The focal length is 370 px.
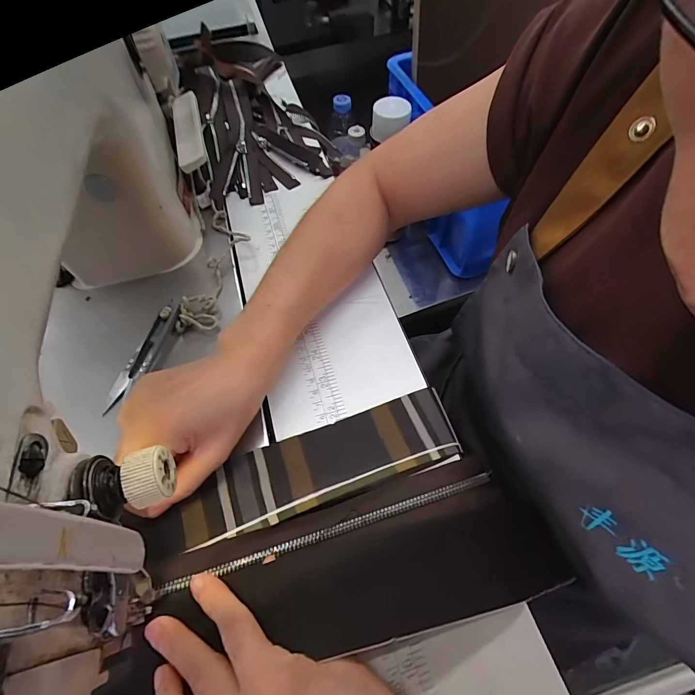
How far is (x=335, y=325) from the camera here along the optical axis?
0.31 meters

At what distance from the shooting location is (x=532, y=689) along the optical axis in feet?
0.64

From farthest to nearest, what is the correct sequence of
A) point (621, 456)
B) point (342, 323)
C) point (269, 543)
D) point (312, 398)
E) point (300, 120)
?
point (300, 120), point (342, 323), point (312, 398), point (269, 543), point (621, 456)

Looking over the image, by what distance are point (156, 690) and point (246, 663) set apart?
6.1 centimetres

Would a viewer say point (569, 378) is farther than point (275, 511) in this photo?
No

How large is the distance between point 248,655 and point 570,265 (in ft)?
0.83

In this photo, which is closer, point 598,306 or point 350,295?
point 598,306

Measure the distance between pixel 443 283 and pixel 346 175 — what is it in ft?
1.24

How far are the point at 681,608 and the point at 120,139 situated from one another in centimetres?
42.6

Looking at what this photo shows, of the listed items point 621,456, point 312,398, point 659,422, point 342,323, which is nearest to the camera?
point 659,422

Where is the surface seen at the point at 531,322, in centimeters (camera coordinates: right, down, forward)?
(9.9, -1.3, 20.0)

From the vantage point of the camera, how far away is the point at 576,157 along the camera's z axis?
0.21 meters

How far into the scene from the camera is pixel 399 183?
301 mm

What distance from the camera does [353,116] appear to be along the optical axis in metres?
0.67

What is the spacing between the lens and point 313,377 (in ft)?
0.95

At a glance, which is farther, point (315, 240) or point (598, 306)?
point (315, 240)

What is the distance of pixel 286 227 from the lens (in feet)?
1.23

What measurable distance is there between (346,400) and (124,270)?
230 millimetres

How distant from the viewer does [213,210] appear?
1.230 ft

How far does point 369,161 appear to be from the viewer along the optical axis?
310mm

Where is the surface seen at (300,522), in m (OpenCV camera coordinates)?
(-0.030, 0.110, 0.234)

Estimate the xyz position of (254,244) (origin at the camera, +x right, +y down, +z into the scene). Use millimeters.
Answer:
(-89, -98, 357)

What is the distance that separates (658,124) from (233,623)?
1.044ft
